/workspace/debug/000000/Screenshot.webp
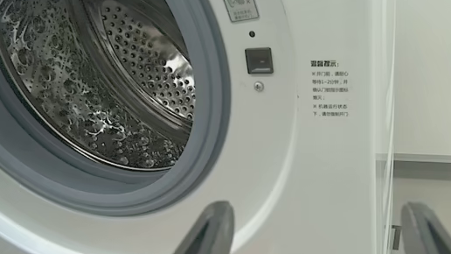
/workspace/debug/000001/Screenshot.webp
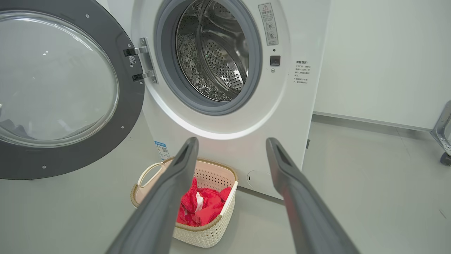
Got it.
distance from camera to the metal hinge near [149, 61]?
It's 52.2 cm away.
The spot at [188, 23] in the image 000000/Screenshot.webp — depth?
37.1 cm from the camera.
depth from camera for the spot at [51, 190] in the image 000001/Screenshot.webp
The spot at [51, 190] in the image 000001/Screenshot.webp sits about 71.0 cm away.
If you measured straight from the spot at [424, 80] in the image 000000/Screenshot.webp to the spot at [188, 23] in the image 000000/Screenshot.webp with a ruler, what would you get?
Just about 65.8 cm.
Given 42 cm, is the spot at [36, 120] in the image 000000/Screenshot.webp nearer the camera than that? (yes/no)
no
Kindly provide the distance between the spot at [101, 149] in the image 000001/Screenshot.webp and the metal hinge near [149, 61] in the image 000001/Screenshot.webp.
Just about 29.2 cm.
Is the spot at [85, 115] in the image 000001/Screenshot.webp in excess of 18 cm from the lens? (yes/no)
yes
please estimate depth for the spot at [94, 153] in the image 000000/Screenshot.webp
I'd estimate 58.4 cm.
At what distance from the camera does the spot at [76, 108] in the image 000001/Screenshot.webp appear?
Estimated at 39.5 cm.
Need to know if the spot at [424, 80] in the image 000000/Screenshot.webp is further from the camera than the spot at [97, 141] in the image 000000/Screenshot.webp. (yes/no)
yes
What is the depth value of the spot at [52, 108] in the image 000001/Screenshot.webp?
Approximately 36.1 cm.
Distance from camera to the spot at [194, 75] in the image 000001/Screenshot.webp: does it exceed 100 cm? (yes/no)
no
